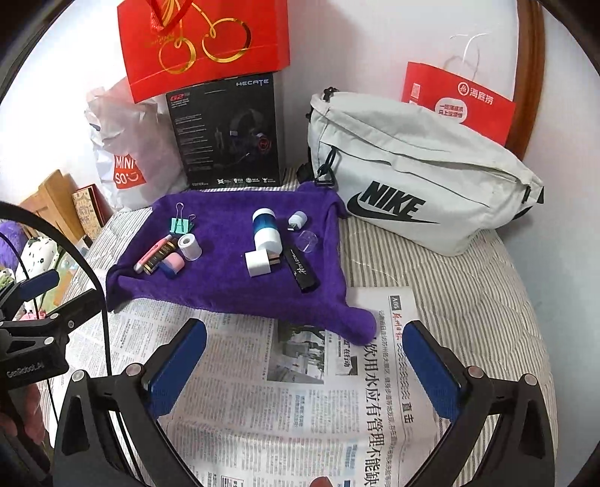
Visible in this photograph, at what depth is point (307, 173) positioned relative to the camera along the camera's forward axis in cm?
46.0

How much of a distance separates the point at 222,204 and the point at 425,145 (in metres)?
0.354

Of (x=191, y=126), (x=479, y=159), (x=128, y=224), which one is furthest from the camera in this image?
(x=128, y=224)

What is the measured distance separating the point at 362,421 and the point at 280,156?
45.3 centimetres

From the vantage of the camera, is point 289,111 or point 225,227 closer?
point 225,227

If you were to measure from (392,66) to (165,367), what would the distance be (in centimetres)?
53.6

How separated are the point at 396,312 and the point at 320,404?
0.462 feet

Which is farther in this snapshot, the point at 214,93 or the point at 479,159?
the point at 214,93

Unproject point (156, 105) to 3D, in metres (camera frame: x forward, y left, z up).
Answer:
(0.348, 0.328, 0.332)

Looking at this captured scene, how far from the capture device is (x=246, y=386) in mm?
209

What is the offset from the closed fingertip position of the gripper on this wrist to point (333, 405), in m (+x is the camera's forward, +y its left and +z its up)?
(0.066, -0.028, -0.115)

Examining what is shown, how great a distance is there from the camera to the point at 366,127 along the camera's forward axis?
290 millimetres

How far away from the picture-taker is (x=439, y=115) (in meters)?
0.262

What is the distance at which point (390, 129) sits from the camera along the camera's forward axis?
28.9cm

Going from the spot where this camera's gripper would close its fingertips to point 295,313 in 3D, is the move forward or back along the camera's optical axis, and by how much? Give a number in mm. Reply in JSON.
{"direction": "forward", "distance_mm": 117}

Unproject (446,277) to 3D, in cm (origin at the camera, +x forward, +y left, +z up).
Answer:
(29.9, -21.2, -3.3)

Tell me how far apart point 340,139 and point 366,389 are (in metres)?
0.331

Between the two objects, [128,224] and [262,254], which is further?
[128,224]

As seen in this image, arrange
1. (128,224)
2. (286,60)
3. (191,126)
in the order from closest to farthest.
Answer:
(286,60) → (191,126) → (128,224)

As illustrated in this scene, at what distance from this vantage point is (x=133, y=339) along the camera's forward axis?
0.767ft

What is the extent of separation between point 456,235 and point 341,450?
312 millimetres

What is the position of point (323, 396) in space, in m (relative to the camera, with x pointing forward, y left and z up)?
(0.202, -0.019, -0.144)

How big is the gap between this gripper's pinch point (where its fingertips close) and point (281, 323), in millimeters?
142

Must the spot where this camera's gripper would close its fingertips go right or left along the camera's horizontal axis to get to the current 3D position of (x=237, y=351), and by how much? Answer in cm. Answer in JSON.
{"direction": "left", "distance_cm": 7.7}

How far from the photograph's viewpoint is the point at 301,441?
0.537 feet

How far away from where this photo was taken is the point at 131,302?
0.271 m

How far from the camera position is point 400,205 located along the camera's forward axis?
0.995ft
